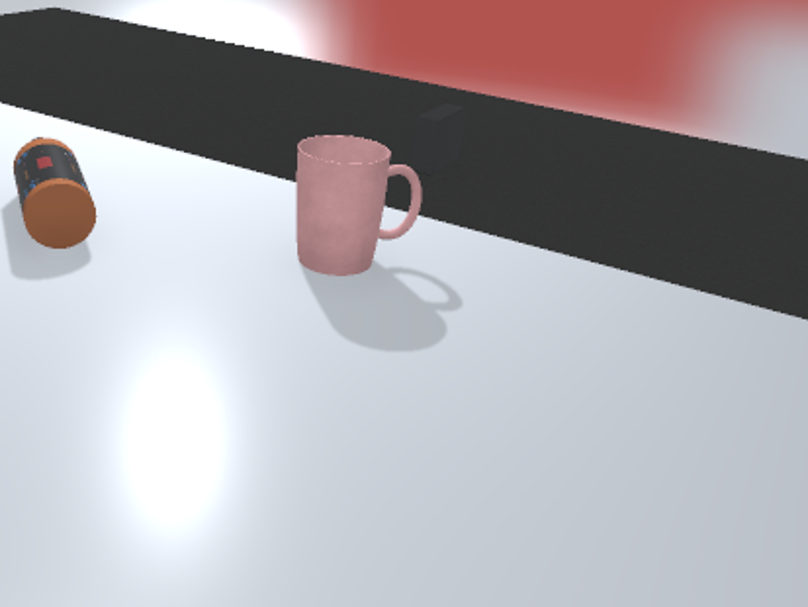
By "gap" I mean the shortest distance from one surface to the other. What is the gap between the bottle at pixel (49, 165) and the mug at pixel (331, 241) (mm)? Approximately 196 mm
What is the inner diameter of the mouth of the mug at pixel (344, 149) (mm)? Approximately 87 mm
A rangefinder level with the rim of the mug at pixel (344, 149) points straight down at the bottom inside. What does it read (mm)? Approximately 114 mm
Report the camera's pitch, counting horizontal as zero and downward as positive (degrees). Approximately 27°
